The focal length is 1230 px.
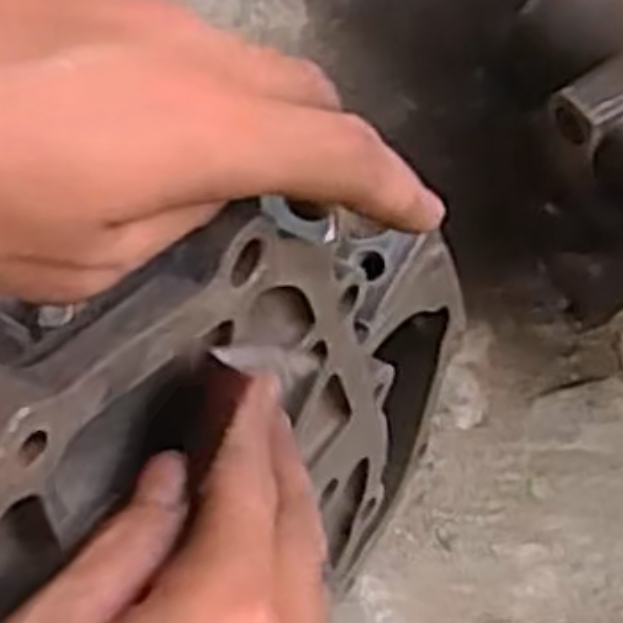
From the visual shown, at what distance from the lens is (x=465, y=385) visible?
2.120 feet

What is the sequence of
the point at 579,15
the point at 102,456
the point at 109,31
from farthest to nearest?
the point at 579,15 → the point at 102,456 → the point at 109,31

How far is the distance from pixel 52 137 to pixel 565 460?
472 mm

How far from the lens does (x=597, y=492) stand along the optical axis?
64.1 centimetres

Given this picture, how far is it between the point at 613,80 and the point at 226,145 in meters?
0.36

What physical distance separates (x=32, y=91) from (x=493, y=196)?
507mm

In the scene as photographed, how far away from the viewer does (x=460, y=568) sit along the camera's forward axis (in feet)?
2.07

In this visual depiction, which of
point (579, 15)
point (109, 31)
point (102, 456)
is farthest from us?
point (579, 15)

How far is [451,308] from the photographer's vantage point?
0.55 m

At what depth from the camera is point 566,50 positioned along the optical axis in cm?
58.0

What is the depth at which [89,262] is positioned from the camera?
237mm

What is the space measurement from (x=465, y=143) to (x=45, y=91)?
1.656ft

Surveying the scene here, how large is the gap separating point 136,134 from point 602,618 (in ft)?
1.56

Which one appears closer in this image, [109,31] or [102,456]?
[109,31]

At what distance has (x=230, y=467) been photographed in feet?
0.86

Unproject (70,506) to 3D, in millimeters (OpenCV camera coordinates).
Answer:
(-52, 42, 267)

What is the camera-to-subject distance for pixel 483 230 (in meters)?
0.70

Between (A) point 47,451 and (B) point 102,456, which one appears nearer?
(A) point 47,451

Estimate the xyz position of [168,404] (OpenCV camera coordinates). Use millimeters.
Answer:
(-33, 22, 286)

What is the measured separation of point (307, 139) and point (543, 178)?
1.172ft

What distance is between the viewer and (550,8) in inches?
23.21

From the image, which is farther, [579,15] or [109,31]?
[579,15]

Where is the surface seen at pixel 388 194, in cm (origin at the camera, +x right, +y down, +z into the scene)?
(1.7, -2.6, 27.5)
